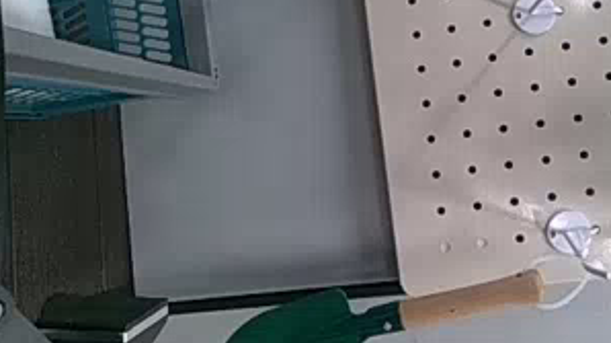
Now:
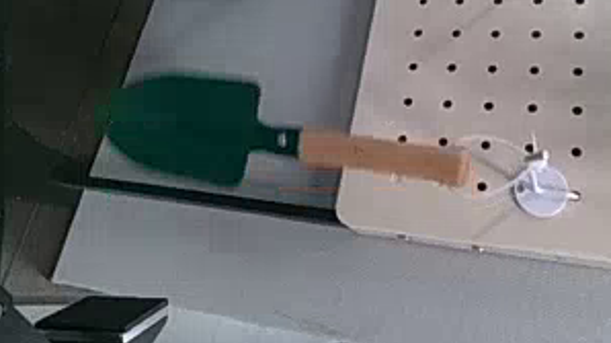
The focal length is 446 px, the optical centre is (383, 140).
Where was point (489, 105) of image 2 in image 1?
[508, 164]
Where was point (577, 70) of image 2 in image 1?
[577, 117]
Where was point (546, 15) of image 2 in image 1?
[539, 66]
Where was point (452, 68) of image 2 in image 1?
[467, 134]
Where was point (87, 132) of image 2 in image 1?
[117, 259]
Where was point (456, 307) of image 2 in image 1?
[514, 327]
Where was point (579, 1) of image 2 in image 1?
[565, 46]
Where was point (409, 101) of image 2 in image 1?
[436, 174]
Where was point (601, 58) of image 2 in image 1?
[594, 102]
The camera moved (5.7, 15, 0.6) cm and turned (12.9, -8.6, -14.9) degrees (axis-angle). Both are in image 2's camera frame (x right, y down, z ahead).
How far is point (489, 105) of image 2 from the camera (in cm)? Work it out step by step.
Same point in image 1: (508, 164)
Lens distortion: small
Corrected for the turn = (508, 164) rotated by (-12.9, 8.6, 14.9) degrees = (566, 316)
Shift in y = 316 - 105 = 211 px
Pixels from centre = 316 - 140 = 176 px
Depth = (focal length * move down - pixels from centre * move ahead) / shift = (446 * 15 - 176 * 0.6) / 211 = (6690 - 105.6) / 211 = 6584.4 / 211 = 31.2 cm
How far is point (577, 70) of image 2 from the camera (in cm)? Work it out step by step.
Same point in image 1: (577, 117)
Lens distortion: small
Corrected for the turn = (577, 117) rotated by (-12.9, 8.6, 14.9) degrees = (655, 286)
Shift in y = 286 - 70 = 216 px
Pixels from centre = 286 - 140 = 146 px
Depth = (focal length * move down - pixels from centre * move ahead) / shift = (446 * 15 - 146 * 0.6) / 216 = (6690 - 87.6) / 216 = 6602.4 / 216 = 30.6 cm
